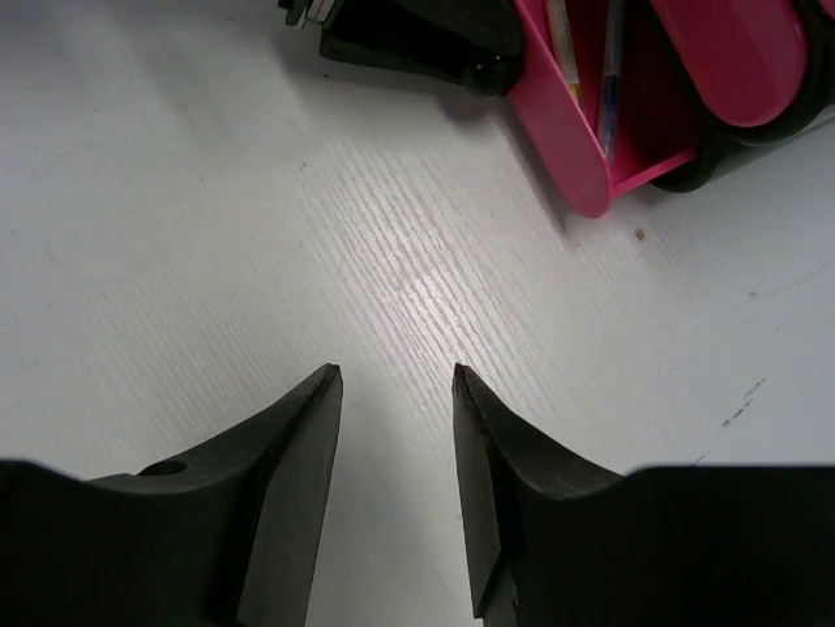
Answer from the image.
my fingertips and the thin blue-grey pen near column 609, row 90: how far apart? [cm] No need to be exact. 21
